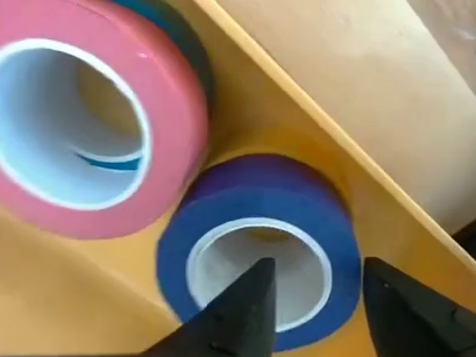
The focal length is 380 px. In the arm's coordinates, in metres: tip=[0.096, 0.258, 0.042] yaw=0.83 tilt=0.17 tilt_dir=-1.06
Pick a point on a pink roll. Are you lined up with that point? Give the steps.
Pink roll: at (19, 123)
Going straight down, the gripper lands at: (324, 270)
Gap right in the picture ≈ -0.081 m
Gap up in the picture ≈ 0.040 m
Picture right, in the arm's axes = (cos(yaw), sin(yaw)) = (cos(0.83), sin(0.83)) = (0.675, 0.738)
Picture up, in the arm's axes = (-sin(yaw), cos(yaw)) = (-0.738, 0.675)
Move = gap right × picture right + gap up × picture up = -0.081 × (0.675, 0.738) + 0.040 × (-0.738, 0.675) = (-0.084, -0.033) m
Target = tip + move = (0.096, 0.258) + (-0.084, -0.033) = (0.012, 0.225) m
Length of the move = √((-0.084)² + (-0.033)²) = 0.090 m
Lined up (within 0.02 m)? 0.090 ≥ 0.02, so no
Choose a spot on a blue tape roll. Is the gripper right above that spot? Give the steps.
Blue tape roll: at (262, 191)
Going straight down, the gripper lands at: (324, 270)
Gap right in the picture ≈ -0.017 m
Gap up in the picture ≈ 0.023 m
Picture right, in the arm's axes = (cos(yaw), sin(yaw)) = (cos(0.83), sin(0.83)) = (0.675, 0.738)
Picture up, in the arm's axes = (-sin(yaw), cos(yaw)) = (-0.738, 0.675)
Move = gap right × picture right + gap up × picture up = -0.017 × (0.675, 0.738) + 0.023 × (-0.738, 0.675) = (-0.028, 0.003) m
Target = tip + move = (0.096, 0.258) + (-0.028, 0.003) = (0.068, 0.261) m
Length of the move = √((-0.028)² + 0.003²) = 0.028 m
Lined up (within 0.02 m)? 0.028 ≥ 0.02, so no
